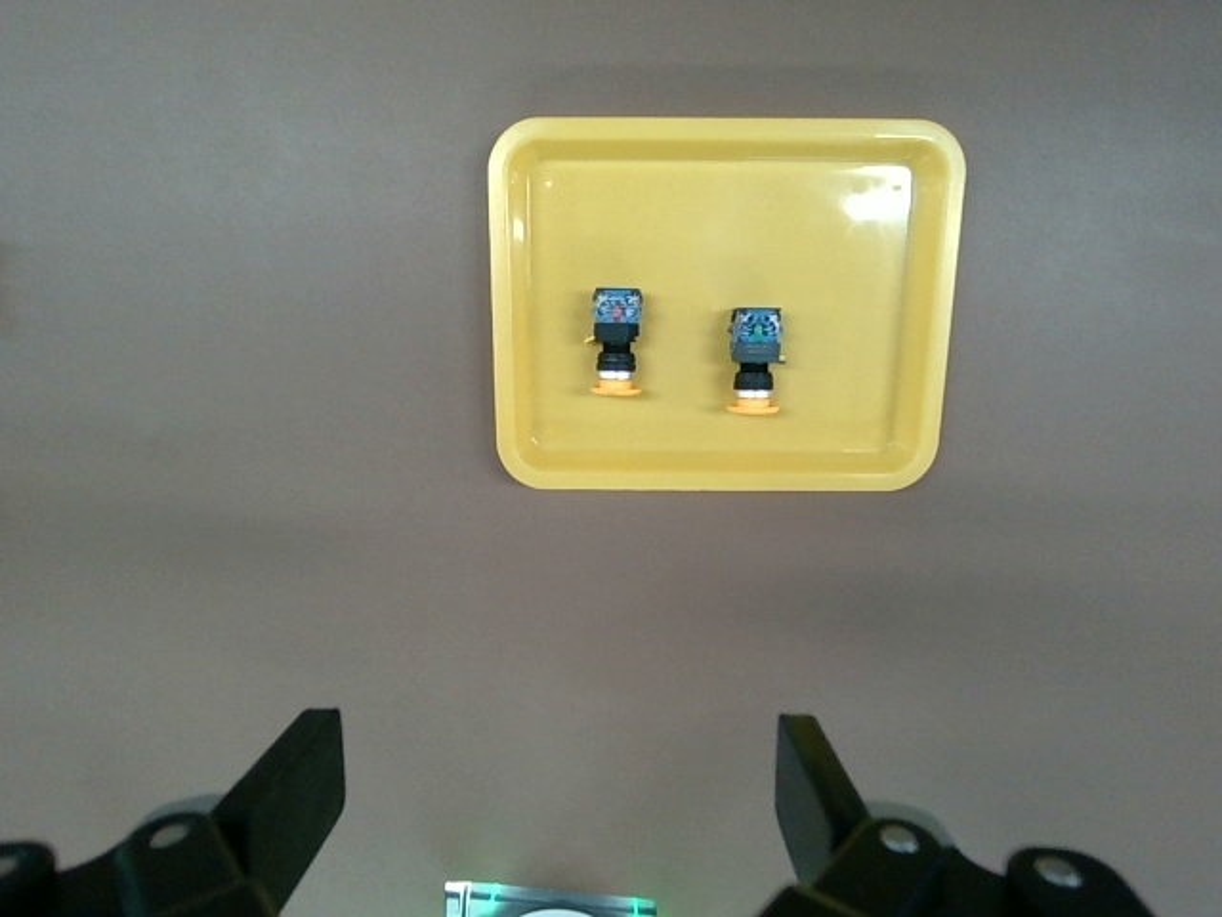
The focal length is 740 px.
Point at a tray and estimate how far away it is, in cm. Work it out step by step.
Pixel: (821, 220)
Endpoints: (493, 304), (951, 304)
Span in the image = 951 − 493 = 458 px
True span ≈ 33.6 cm
Distance = focal length × true span / span in the image = 740 × 33.6 / 458 = 54.3 cm
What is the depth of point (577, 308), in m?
0.56
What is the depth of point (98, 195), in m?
0.55
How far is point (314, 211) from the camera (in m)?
0.55
